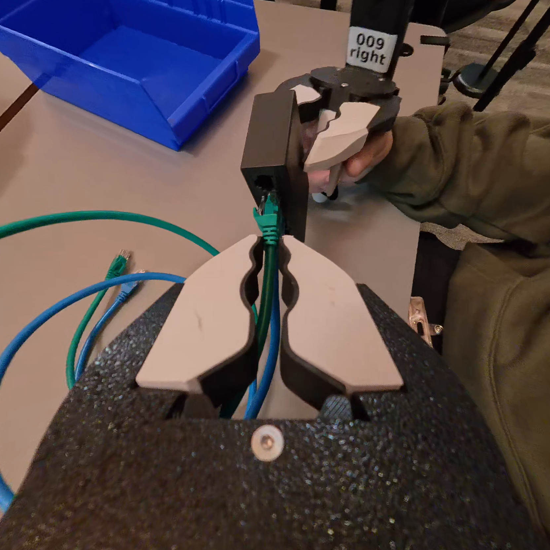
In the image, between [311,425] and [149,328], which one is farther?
[149,328]

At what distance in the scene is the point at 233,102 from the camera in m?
0.38

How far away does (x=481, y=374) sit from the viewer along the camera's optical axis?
22.6cm

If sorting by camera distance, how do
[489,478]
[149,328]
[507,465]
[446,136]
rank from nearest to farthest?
[489,478] → [149,328] → [507,465] → [446,136]

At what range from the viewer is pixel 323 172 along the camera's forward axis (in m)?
0.22

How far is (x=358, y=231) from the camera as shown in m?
0.31

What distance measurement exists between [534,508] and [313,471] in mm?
259

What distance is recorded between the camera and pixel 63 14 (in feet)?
1.19

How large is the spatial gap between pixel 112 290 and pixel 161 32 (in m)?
0.43

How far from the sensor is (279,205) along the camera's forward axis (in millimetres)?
141

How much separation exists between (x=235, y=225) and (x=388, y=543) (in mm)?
293

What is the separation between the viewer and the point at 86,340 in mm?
260

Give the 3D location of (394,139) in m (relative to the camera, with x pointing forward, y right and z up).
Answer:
(0.258, 0.116, 0.135)

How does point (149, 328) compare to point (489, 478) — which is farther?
point (149, 328)

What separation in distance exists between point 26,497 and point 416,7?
129.6 cm

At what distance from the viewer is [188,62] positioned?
40.1 centimetres

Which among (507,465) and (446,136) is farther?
(446,136)

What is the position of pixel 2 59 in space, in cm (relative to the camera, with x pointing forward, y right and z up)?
(40.5, -45.0, 35.6)

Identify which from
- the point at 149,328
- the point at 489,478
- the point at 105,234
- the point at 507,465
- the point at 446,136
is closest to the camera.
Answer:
the point at 489,478

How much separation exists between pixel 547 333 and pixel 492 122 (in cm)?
19.5

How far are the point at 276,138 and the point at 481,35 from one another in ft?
7.48

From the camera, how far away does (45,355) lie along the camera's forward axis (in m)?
0.26

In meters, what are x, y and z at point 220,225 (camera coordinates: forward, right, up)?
(0.310, -0.066, 0.060)
